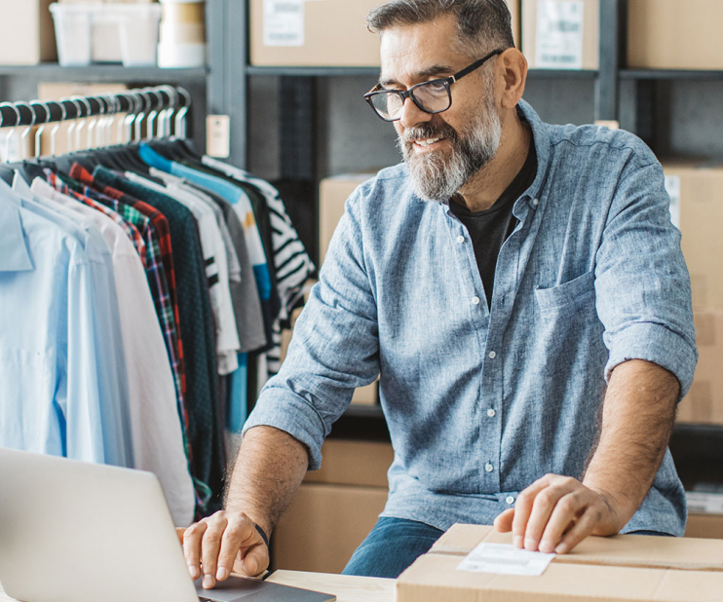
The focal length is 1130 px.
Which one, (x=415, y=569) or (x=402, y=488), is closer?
(x=415, y=569)

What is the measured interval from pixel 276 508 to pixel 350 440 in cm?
135

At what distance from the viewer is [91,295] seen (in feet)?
6.48

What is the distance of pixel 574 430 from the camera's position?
1670 millimetres

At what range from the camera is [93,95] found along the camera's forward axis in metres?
2.68

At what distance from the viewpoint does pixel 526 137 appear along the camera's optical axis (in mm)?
1772

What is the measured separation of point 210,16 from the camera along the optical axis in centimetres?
287

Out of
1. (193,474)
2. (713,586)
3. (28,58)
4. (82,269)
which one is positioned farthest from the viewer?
(28,58)

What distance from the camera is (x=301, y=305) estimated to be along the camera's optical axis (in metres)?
2.82

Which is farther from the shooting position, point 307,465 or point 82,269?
point 82,269

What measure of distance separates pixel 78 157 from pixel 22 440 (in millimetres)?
654

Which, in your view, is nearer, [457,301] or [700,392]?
[457,301]

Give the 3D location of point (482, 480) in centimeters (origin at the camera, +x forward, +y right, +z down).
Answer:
(171, 18, 27)

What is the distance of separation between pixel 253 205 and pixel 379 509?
81 cm

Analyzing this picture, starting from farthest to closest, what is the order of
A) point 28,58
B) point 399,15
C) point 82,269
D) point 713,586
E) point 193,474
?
point 28,58
point 193,474
point 82,269
point 399,15
point 713,586

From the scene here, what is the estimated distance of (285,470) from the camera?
5.20 ft

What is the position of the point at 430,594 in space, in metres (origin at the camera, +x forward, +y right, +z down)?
(1.03, 0.06, 0.27)

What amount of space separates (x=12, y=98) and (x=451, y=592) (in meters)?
2.94

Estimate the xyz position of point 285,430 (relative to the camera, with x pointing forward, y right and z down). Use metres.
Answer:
(1.63, -0.11, 0.19)

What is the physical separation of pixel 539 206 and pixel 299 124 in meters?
1.68

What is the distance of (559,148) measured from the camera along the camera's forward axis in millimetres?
1728

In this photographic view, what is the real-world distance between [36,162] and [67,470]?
1.24 m

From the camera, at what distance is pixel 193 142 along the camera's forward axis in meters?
3.12
